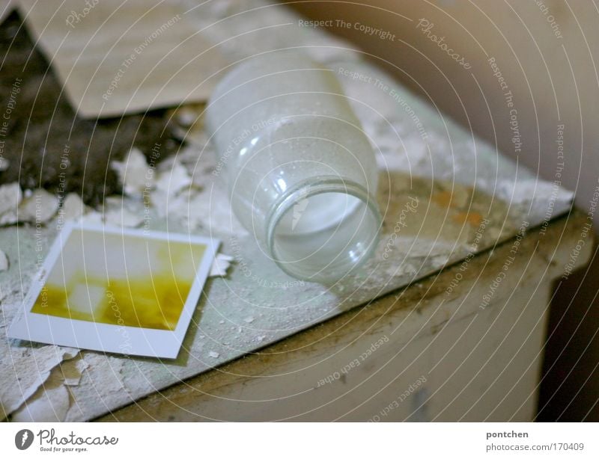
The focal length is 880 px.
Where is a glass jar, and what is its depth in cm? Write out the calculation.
Pixel: (296, 165)
Endpoints: (254, 57), (341, 277)
Span in the image = sqrt((341 - 254)^2 + (277 - 57)^2) = 237 px
True span: about 12.9 cm
Depth = focal length * true span / span in the image = 880 * 12.9 / 237 = 47.9 cm
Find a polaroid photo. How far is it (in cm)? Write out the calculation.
Pixel: (116, 290)
Endpoints: (13, 323), (209, 270)
Span in the image = sqrt((209 - 13)^2 + (323 - 270)^2) = 203 px
True span: about 10.8 cm
Depth = focal length * true span / span in the image = 880 * 10.8 / 203 = 46.8 cm
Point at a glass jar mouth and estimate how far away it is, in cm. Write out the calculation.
Pixel: (329, 232)
Endpoints: (269, 253), (376, 205)
Span in the image = sqrt((376 - 269)^2 + (253 - 205)^2) = 117 px
True span: about 6.4 cm
Depth = focal length * true span / span in the image = 880 * 6.4 / 117 = 48.1 cm
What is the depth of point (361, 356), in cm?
46.8
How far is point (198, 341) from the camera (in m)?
0.45
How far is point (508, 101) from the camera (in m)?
0.57
